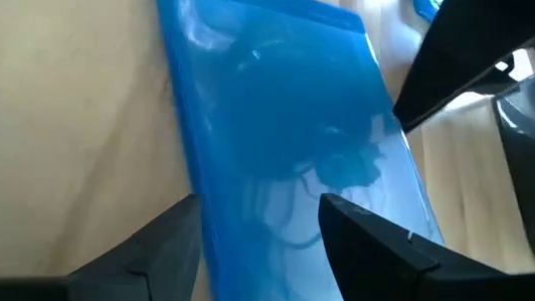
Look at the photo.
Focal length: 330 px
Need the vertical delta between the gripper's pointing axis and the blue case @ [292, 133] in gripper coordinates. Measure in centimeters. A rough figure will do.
1 centimeter up
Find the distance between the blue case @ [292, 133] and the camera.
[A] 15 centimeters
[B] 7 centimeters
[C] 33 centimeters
[A] 15 centimeters
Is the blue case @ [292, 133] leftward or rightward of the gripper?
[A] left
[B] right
[B] right
